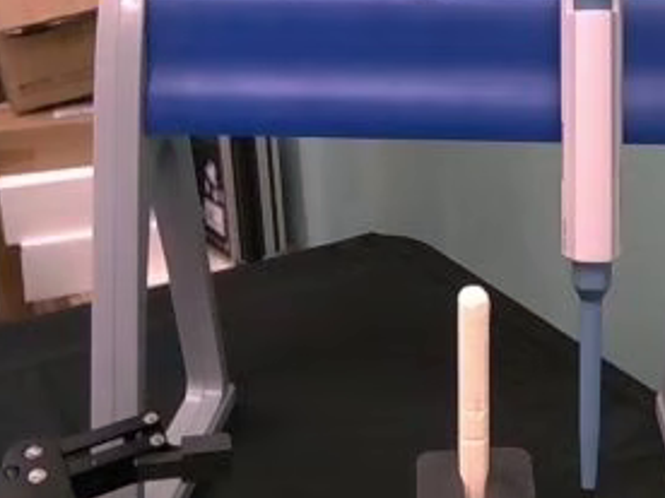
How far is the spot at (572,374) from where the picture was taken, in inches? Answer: 24.2 inches
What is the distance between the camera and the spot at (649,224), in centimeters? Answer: 93.6 centimeters
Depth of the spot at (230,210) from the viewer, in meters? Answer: 1.676 meters
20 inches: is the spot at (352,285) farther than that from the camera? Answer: yes
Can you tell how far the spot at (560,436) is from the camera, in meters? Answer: 0.556 meters
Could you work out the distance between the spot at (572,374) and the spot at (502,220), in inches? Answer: 22.7 inches
